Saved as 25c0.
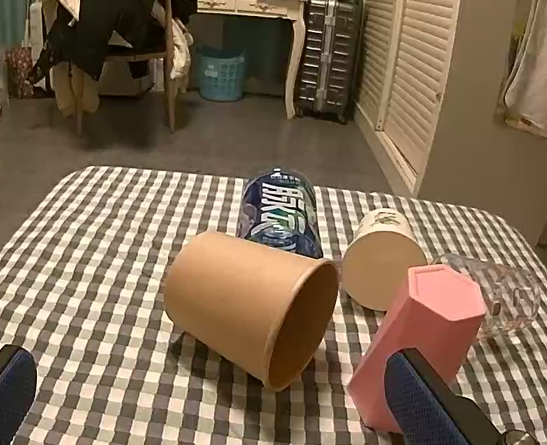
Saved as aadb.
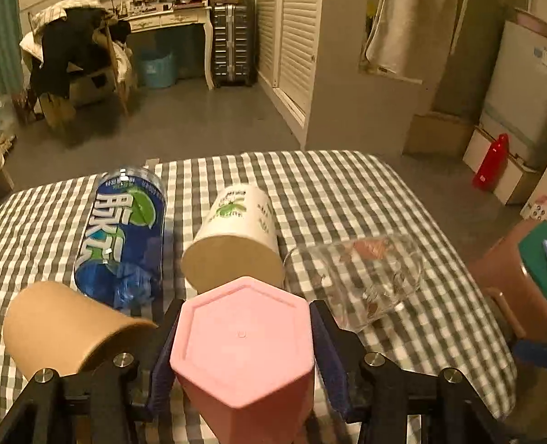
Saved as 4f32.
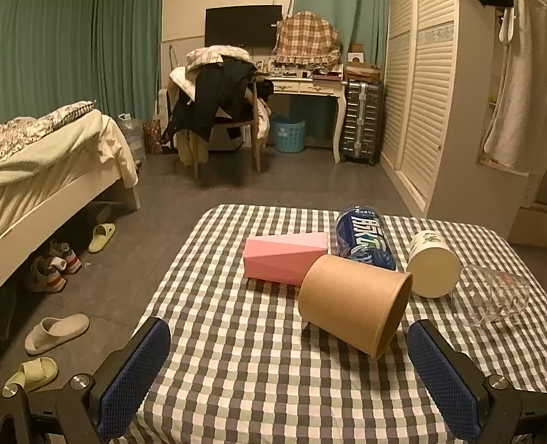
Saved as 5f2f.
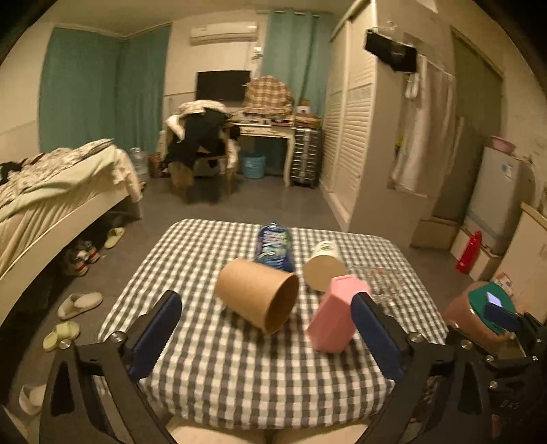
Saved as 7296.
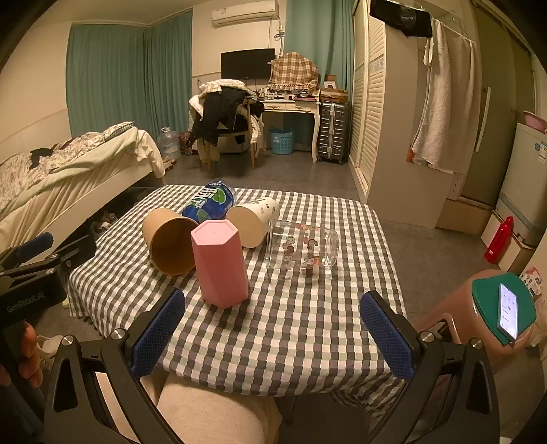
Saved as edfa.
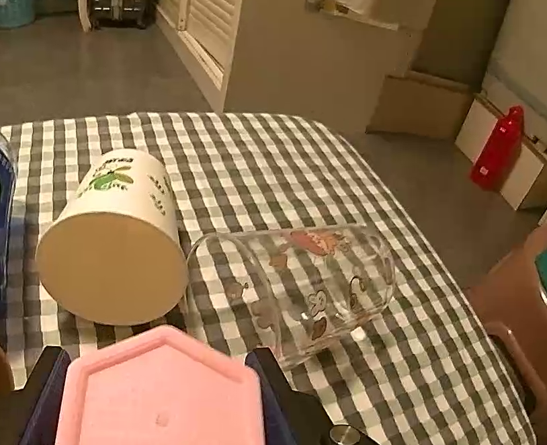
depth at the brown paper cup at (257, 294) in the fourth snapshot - 23.2 cm
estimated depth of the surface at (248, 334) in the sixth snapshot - 21.7 cm
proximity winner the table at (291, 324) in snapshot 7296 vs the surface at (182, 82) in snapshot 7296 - the table at (291, 324) in snapshot 7296
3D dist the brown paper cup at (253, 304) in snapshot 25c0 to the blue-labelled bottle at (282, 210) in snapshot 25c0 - 12.0 cm
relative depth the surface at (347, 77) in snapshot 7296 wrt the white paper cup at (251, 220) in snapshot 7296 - 164.3 cm
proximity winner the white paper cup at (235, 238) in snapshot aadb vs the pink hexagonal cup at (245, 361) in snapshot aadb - the pink hexagonal cup
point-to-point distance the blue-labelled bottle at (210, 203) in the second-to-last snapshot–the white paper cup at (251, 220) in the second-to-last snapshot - 8.3 cm
